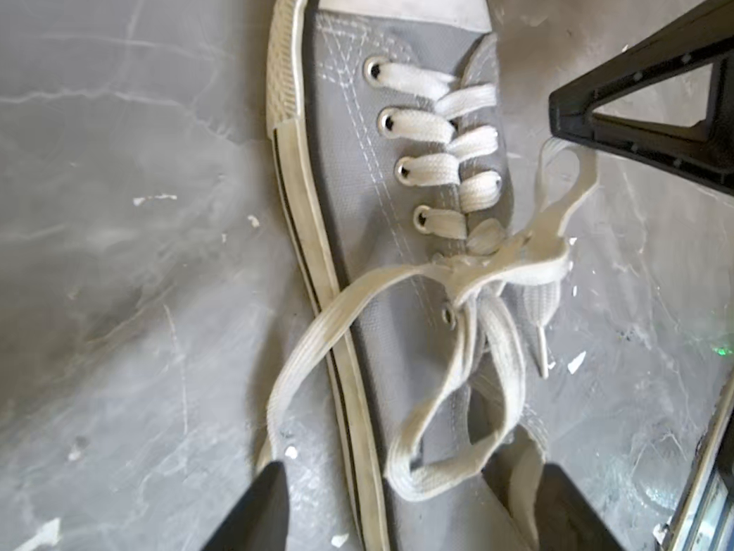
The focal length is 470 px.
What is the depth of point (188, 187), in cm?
15.3
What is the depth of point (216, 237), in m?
0.157
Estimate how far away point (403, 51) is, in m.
0.152
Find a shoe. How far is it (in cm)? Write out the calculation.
Position in the image: (381, 65)
Endpoints: (298, 256), (569, 262)
Size in pixels = √((569 − 298)² + (262 − 256)²) = 271 px
Real size ≈ 8.7 cm
Depth = focal length × real size ÷ size in pixels = 470 × 8.7 ÷ 271 = 15.1 cm
